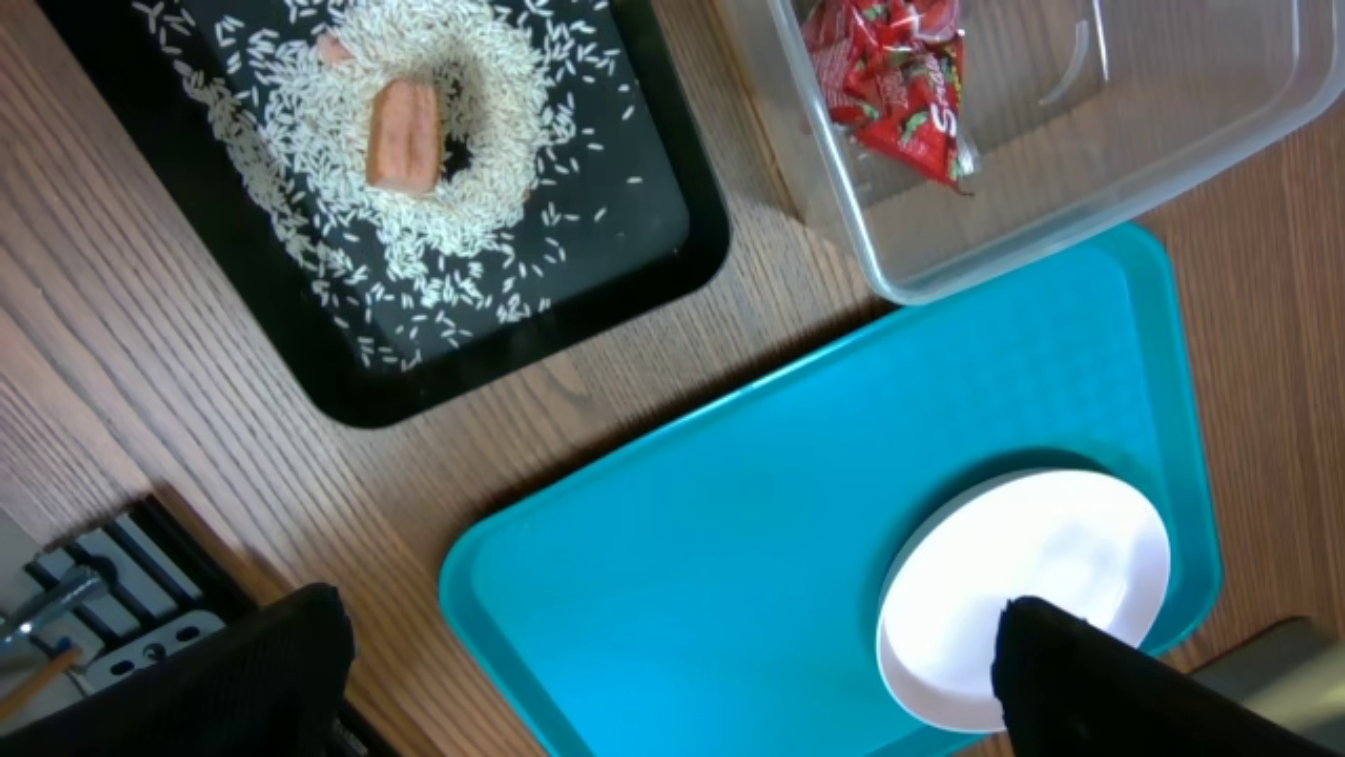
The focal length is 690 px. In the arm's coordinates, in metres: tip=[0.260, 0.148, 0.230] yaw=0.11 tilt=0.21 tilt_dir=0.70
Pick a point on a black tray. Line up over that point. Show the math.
Black tray: at (627, 272)
Where the gripper would land: (586, 284)
Gap right in the image: about 0.020 m
Gap up in the image: about 0.005 m
Image right, in the arm's axes = (cos(yaw), sin(yaw)) = (cos(0.11), sin(0.11)) = (0.994, 0.110)
Image up, in the arm's axes = (-sin(yaw), cos(yaw)) = (-0.110, 0.994)
Move = gap right * image right + gap up * image up = 0.020 * (0.994, 0.110) + 0.005 * (-0.110, 0.994) = (0.019, 0.007) m
Target = tip + move = (0.260, 0.148) + (0.019, 0.007) = (0.279, 0.155) m
Length of the move = sqrt(0.019^2 + 0.007^2) = 0.02025 m
Lined up before moving (within 0.02 m)? 0.02025 >= 0.02, so no
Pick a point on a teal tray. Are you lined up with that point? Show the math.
Teal tray: at (660, 596)
Where the gripper would land: (586, 284)
Gap right in the image: about 0.036 m
Gap up in the image: about -0.177 m
Image right, in the arm's axes = (cos(yaw), sin(yaw)) = (cos(0.11), sin(0.11)) = (0.994, 0.110)
Image up, in the arm's axes = (-sin(yaw), cos(yaw)) = (-0.110, 0.994)
Move = gap right * image right + gap up * image up = 0.036 * (0.994, 0.110) + (-0.177) * (-0.110, 0.994) = (0.055, -0.172) m
Target = tip + move = (0.260, 0.148) + (0.055, -0.172) = (0.315, -0.024) m
Length of the move = sqrt(0.055^2 + (-0.172)^2) = 0.181 m
Lined up (within 0.02 m)? 0.181 >= 0.02, so no
